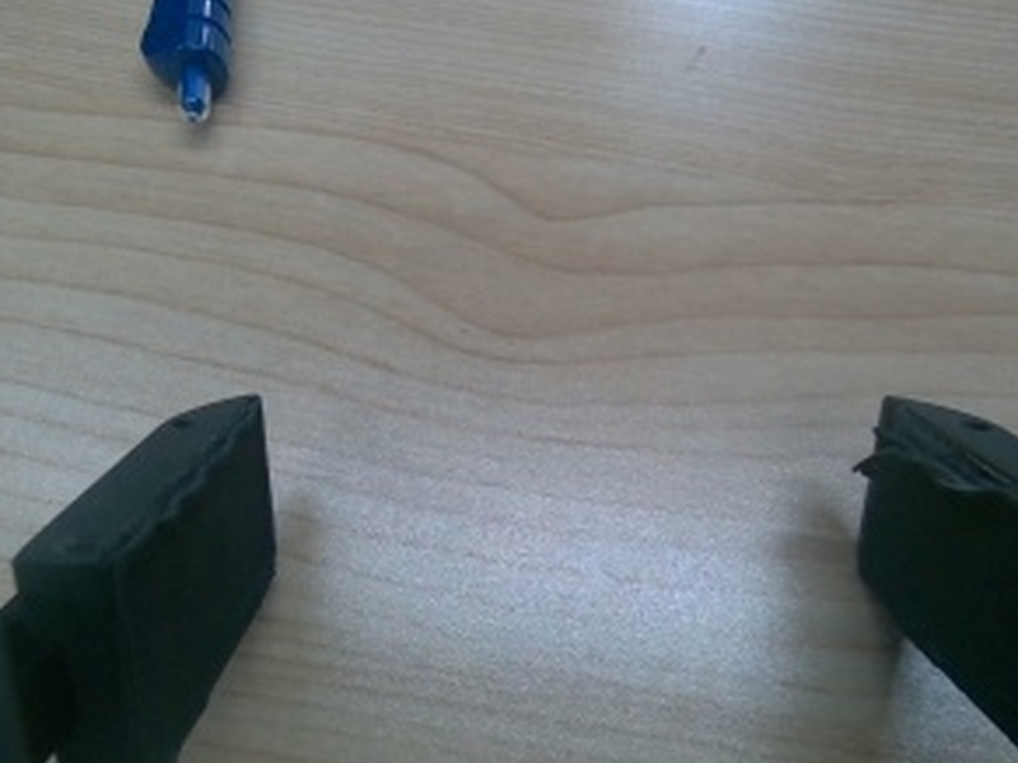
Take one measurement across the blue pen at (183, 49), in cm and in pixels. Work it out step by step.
Physical span ≈ 1.6 cm
Edges: (141, 49), (229, 49)
Apparent span = 229 - 141 = 88 px
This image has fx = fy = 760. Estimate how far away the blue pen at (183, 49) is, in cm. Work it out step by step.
Distance from the camera = focal length × physical span / apparent span = 760 × 1.6 / 88 = 13.8 cm
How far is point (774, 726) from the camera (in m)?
0.094
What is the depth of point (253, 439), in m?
0.085
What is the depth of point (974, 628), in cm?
7.2
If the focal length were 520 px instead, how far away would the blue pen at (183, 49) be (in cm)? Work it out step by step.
Distance from the camera = focal length × physical span / apparent span = 520 × 1.6 / 88 = 9.5 cm
